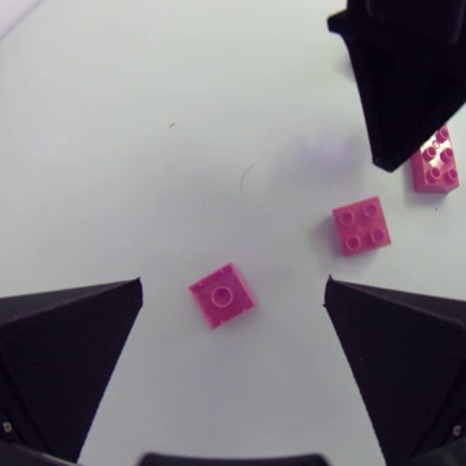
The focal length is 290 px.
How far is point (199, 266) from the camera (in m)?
0.202
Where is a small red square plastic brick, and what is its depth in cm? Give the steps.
Position in the image: (220, 291)
Edge pixels: (210, 274), (233, 316)
Size in the image = sqrt((233 - 210)^2 + (316 - 274)^2) = 48 px
Real size: about 3.0 cm
Distance = focal length * real size / size in the image = 290 * 3.0 / 48 = 18.1 cm
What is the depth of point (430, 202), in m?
0.182
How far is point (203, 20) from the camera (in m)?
0.261
